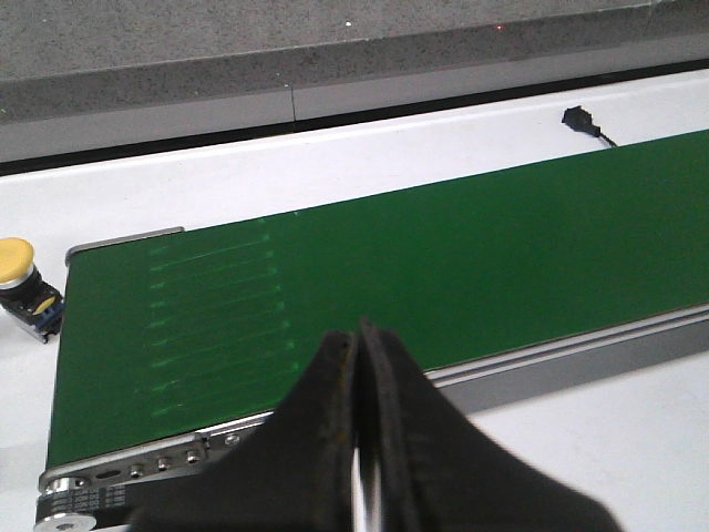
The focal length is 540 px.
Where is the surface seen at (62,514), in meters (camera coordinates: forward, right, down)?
(0.256, -0.137, 0.128)

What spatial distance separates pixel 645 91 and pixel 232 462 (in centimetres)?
66.3

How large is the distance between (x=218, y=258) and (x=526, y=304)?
0.201 m

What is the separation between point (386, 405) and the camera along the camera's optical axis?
8.5cm

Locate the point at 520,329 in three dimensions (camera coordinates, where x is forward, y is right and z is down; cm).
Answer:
(32.2, 9.7, 5.2)

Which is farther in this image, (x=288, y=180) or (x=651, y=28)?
(x=651, y=28)

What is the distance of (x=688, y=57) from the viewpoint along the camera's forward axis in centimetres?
63.1

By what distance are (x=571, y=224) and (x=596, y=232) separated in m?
0.017

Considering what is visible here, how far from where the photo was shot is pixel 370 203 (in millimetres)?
397

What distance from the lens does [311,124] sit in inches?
22.47

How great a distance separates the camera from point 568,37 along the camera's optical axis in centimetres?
55.4

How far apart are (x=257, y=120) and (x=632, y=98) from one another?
0.405 metres

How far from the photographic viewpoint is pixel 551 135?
0.554 metres

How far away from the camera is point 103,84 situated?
48.2 centimetres

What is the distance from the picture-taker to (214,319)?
0.332 meters

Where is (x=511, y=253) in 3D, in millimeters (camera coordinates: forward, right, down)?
(363, 104, 8)

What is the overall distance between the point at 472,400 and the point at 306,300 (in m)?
0.124

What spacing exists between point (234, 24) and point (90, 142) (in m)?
0.179

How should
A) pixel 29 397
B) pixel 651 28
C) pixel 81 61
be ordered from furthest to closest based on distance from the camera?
pixel 651 28 > pixel 81 61 > pixel 29 397

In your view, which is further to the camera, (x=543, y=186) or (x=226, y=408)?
(x=543, y=186)

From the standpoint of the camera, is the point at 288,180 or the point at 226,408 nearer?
the point at 226,408

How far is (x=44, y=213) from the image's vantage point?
0.489 meters

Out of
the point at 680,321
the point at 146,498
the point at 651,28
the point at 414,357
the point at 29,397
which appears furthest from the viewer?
the point at 651,28
